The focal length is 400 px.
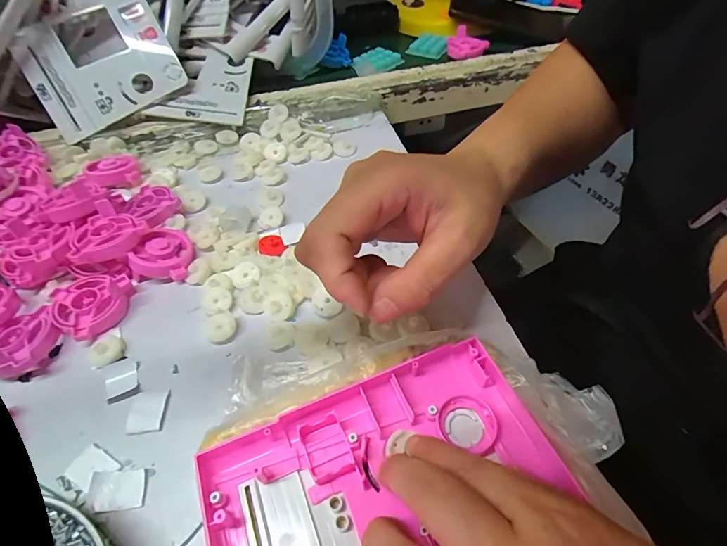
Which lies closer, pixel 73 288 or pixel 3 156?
pixel 73 288

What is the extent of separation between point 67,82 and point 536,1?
66.8 cm

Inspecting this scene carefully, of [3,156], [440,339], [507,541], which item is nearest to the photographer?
[507,541]

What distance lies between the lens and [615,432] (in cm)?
20.5

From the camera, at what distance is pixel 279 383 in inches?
10.40

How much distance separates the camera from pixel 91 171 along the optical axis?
385mm

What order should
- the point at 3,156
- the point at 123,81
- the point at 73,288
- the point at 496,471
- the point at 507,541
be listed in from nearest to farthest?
the point at 507,541
the point at 496,471
the point at 73,288
the point at 3,156
the point at 123,81

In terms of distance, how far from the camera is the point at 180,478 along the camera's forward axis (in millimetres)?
233

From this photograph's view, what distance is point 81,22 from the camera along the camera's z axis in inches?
17.06

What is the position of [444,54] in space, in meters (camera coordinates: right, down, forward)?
(0.112, -0.303, 0.562)

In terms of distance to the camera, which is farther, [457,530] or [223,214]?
[223,214]

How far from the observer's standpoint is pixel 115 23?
441 mm

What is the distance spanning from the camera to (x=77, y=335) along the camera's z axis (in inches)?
11.19

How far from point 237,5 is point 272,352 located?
45.4cm

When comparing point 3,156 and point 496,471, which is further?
point 3,156

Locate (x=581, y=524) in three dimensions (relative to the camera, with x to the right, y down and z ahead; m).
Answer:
(0.072, 0.083, 0.134)

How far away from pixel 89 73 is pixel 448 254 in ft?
1.439

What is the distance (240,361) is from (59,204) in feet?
0.697

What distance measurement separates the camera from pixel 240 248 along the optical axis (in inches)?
13.28

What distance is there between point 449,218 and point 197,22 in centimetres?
46.0

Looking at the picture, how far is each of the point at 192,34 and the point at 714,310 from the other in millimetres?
557

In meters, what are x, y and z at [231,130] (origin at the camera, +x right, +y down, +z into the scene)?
(-0.146, -0.158, 0.449)

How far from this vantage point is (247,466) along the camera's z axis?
204mm
